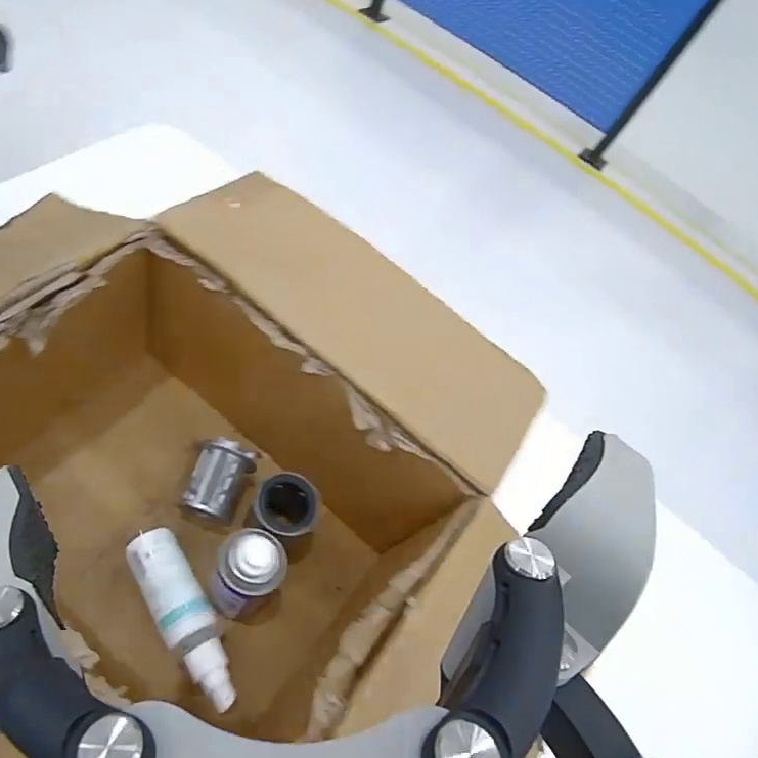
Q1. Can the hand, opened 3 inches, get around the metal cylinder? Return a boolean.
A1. true

